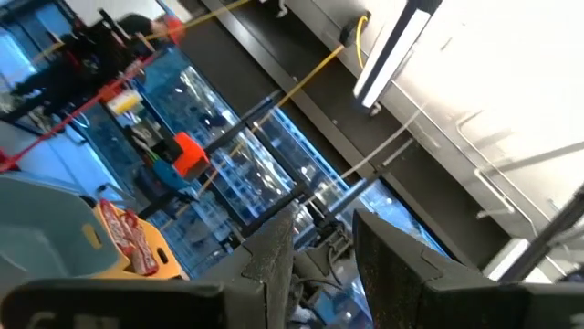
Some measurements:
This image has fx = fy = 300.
1. Could you work out the distance between point (243, 294) and point (544, 154) in m?
Close to 3.34 m.
2. Could you work out the distance between point (154, 72) and point (132, 41) in m?
Close to 1.60 m.
3. Could you work out the distance between point (535, 24) and point (236, 139) in m?
Close to 2.92 m.
4. More than 2 m between the camera and point (173, 105)?
yes
